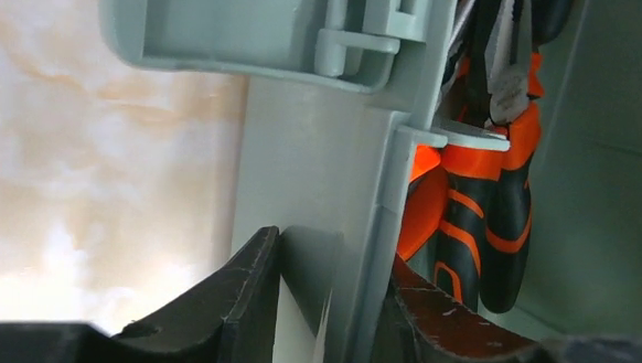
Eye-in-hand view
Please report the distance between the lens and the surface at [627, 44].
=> 213 mm
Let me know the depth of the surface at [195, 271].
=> 200 mm
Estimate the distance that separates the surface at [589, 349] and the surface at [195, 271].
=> 183 mm
